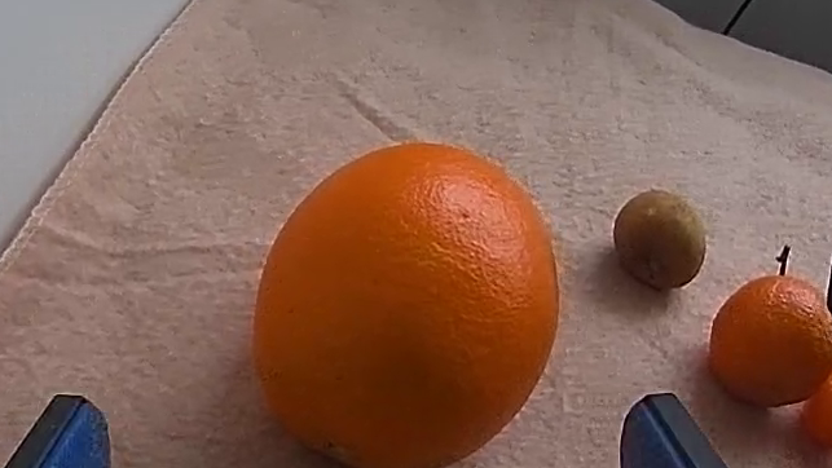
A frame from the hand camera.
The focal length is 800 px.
**would the large orange at pixel x=405, y=322 be more than 3 cm across
A. Yes
B. No**
A

**What's the distance to the small brown fruit at pixel x=656, y=234 from the camera position?
A. 82.6 cm
B. 42.3 cm
C. 21.6 cm**
C

